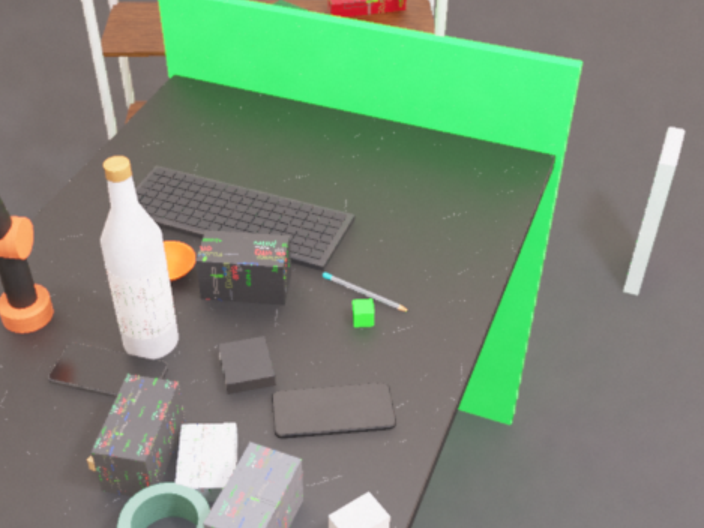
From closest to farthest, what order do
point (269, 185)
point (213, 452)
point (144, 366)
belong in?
point (213, 452) < point (144, 366) < point (269, 185)

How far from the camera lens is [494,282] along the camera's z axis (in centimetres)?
142.8

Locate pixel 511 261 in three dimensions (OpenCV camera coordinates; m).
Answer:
(0.237, -0.003, 1.462)

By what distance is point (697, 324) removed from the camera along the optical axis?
238.4 cm

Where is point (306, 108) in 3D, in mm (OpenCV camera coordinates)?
(-83, -283, 1768)

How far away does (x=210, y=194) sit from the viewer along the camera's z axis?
155.2 cm

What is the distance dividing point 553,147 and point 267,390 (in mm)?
697

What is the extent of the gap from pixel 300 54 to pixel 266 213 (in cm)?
36.1

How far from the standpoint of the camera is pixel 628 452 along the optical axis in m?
2.097

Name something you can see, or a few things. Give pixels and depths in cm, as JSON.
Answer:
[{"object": "phone", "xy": [332, 410], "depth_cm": 123.5}, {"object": "block", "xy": [359, 525], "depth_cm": 107.4}, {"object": "box", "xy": [254, 512], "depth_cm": 103.6}]

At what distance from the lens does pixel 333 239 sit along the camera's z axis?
147.6cm

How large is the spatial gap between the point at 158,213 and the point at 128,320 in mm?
297

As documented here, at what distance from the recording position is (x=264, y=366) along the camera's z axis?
4.173ft

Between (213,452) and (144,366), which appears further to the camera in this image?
(144,366)

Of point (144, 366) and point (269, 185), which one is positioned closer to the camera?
point (144, 366)

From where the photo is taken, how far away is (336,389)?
49.67 inches

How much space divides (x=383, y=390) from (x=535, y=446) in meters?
0.944

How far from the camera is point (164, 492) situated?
1091 millimetres
